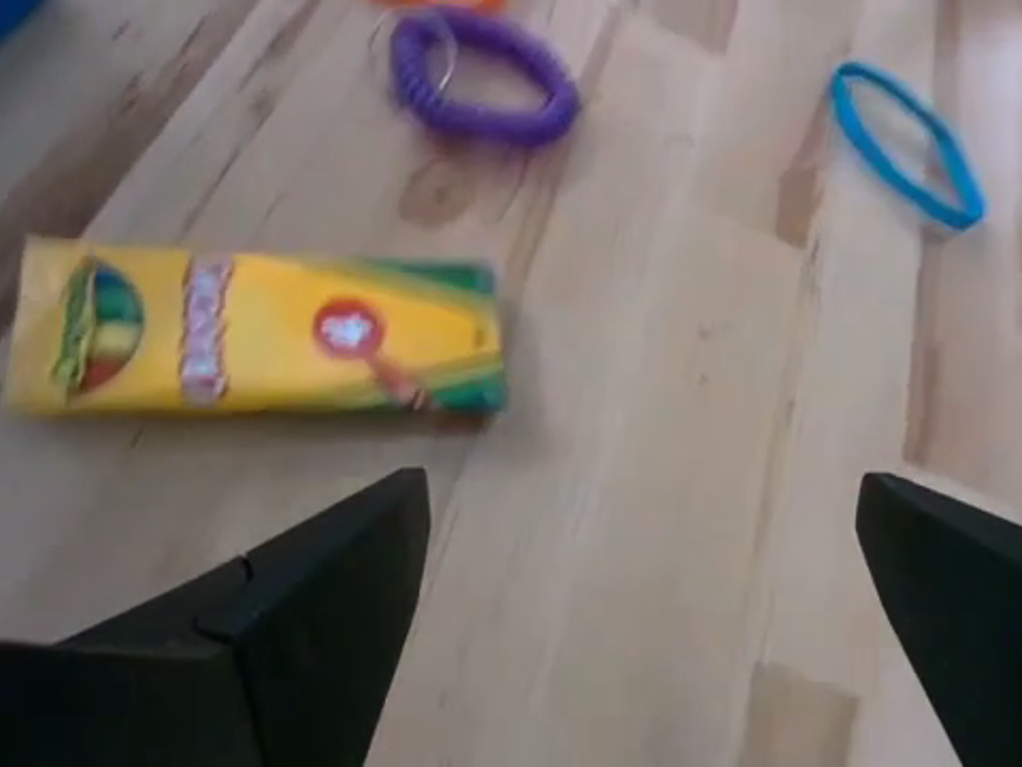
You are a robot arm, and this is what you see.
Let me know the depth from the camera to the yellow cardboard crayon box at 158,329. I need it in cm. about 13.4 centimetres
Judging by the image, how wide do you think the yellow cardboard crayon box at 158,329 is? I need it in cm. about 3.4 centimetres
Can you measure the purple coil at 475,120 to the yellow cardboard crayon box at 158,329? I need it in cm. about 9.6 centimetres
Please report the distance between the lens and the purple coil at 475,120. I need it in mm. about 185 millimetres
